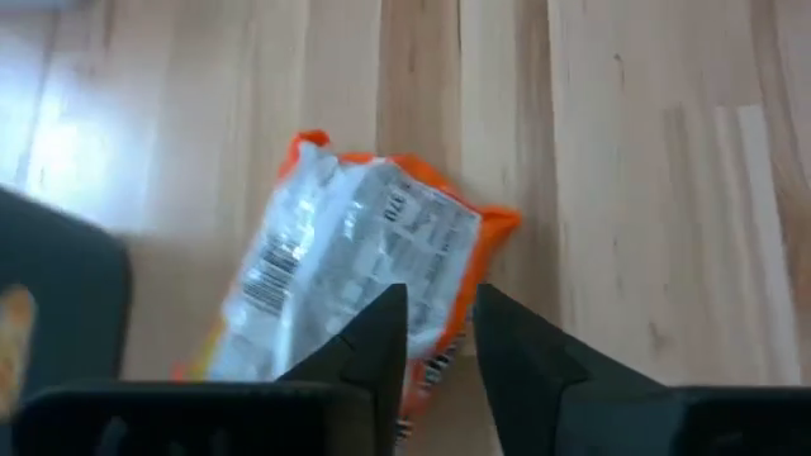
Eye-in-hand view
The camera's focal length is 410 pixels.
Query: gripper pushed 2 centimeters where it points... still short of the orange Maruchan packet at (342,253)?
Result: Yep
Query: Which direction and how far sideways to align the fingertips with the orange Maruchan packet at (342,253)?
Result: Left: 3.5 centimeters
